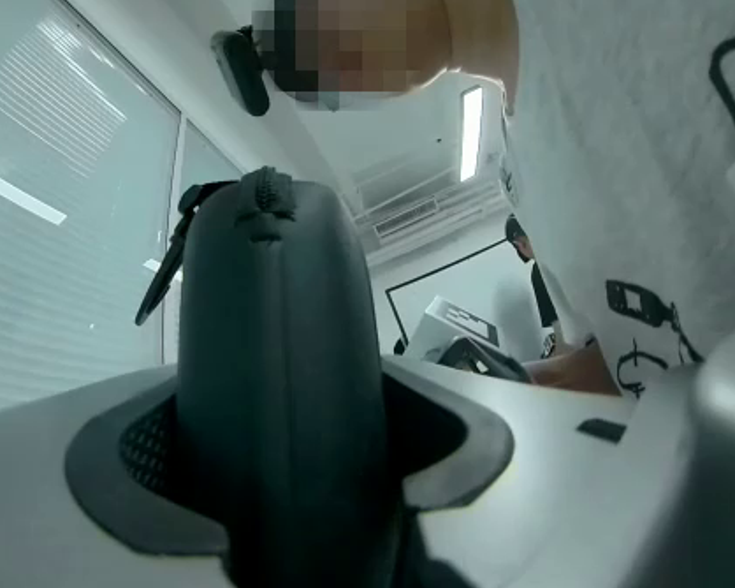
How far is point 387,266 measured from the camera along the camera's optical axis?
409.9 centimetres

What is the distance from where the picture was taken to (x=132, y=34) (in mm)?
423

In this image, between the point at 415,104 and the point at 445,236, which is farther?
the point at 445,236

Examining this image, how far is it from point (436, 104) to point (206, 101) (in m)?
2.363

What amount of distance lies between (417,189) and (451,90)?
4.961 ft

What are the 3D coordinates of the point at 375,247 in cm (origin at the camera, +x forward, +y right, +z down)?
(393.9, 12.9, -67.9)

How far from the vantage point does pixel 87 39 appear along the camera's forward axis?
0.256 m

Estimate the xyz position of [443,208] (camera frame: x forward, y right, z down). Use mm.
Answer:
(3634, 1099, -1140)

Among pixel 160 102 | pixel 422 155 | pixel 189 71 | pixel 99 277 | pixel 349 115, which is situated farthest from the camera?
pixel 422 155

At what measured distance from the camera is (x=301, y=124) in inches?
78.91

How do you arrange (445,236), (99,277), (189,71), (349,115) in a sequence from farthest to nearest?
(445,236)
(349,115)
(189,71)
(99,277)

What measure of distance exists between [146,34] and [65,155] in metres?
0.899

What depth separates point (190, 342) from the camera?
63 millimetres

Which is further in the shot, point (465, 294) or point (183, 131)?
point (465, 294)

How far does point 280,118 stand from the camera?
1868 millimetres

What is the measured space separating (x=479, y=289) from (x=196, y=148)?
60.09 inches

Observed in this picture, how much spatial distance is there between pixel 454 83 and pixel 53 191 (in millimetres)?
3145

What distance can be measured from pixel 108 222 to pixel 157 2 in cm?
156.0

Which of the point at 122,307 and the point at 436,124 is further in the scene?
the point at 436,124

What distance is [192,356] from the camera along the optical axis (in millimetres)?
63

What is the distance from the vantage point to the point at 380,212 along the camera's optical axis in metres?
3.769

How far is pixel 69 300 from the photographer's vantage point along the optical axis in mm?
279

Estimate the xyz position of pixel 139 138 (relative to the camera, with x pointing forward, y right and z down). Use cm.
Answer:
(49.5, -65.3, -43.8)
